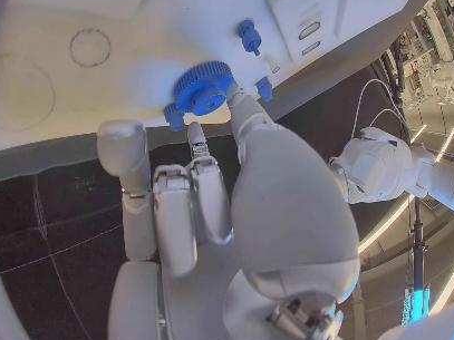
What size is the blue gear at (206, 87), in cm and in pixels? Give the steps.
Actual size ≈ 5.4 cm
Opposite edges: (175, 103), (231, 75)
Apparent size = √((231 − 175)² + (103 − 75)²) = 63 px
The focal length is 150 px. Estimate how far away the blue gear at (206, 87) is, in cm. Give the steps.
Distance from the camera = focal length × actual size / apparent size = 150 × 5.4 / 63 = 12.9 cm
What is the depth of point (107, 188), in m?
0.49
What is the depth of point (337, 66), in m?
0.29
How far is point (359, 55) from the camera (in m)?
0.27
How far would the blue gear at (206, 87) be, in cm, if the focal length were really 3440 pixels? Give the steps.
Distance from the camera = focal length × actual size / apparent size = 3440 × 5.4 / 63 = 294.9 cm
